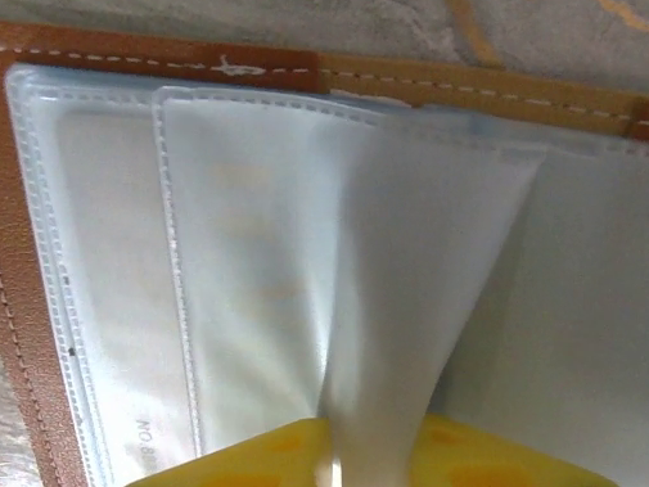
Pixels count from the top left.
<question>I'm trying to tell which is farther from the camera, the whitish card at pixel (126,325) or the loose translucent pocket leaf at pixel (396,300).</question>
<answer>The whitish card, I'd say.</answer>
